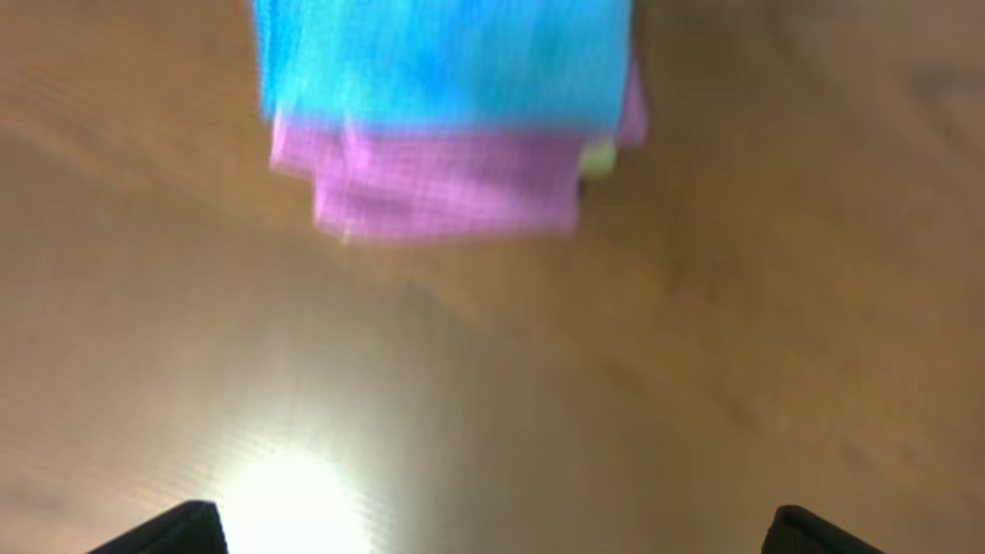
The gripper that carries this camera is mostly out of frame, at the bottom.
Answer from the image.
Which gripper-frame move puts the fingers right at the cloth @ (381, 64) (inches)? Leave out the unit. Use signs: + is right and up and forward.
(-1.9, 2.5, 8.5)

